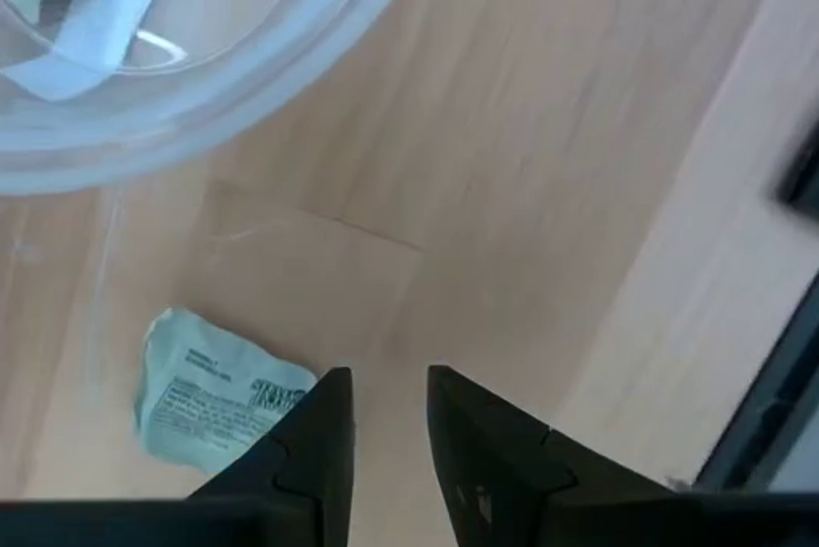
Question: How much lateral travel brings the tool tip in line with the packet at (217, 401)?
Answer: Left 3.7 cm

